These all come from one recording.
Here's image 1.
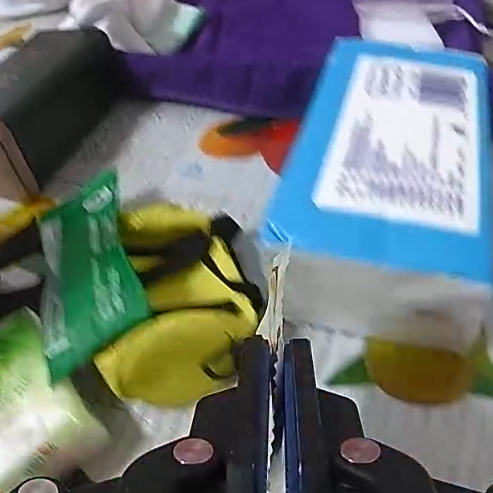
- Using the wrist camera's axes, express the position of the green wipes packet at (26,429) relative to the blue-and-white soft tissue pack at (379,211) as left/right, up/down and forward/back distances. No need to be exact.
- Left: 14 cm, down: 8 cm, back: 2 cm.
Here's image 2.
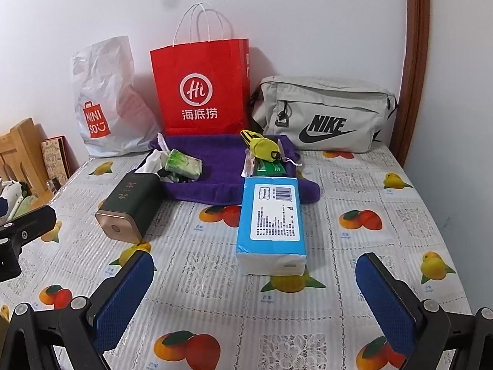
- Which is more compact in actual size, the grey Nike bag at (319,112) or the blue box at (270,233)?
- The blue box.
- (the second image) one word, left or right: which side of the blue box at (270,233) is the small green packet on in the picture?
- Left.
